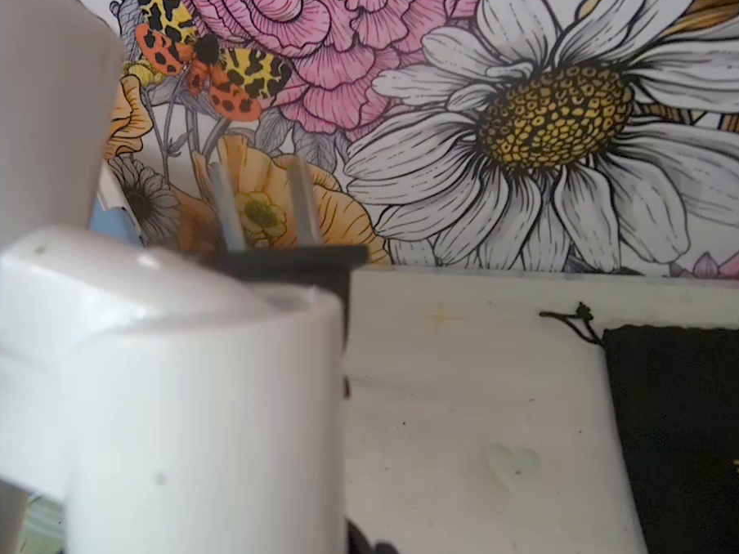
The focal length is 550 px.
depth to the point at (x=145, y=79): 492 millimetres.
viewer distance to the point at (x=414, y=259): 575 millimetres.
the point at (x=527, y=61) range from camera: 432 millimetres.
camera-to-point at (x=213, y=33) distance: 450 millimetres.
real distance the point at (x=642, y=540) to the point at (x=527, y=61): 298 millimetres.
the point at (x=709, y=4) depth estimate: 393 millimetres.
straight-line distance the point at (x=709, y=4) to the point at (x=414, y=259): 282 millimetres.
